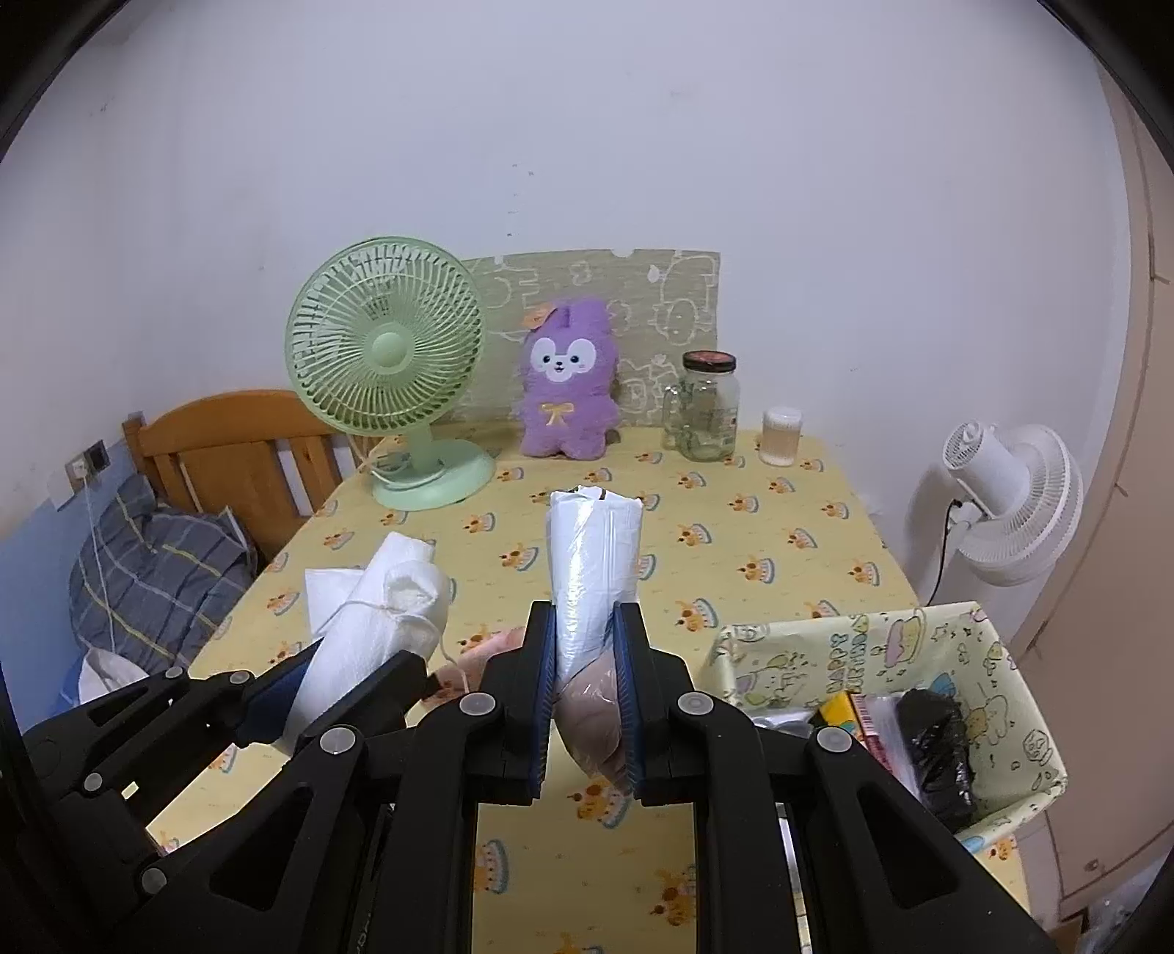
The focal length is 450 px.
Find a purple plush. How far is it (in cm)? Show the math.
Location: (569, 356)
Edge pixels: (523, 379), (613, 379)
Size in pixels = 613 - 523 = 90 px
Physical size ~ 12.3 cm
Distance = focal length * physical size / size in pixels = 450 * 12.3 / 90 = 61.5 cm
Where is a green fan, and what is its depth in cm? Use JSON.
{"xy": [385, 326], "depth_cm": 38.0}
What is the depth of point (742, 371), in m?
0.641
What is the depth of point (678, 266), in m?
0.572
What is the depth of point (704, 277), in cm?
57.5
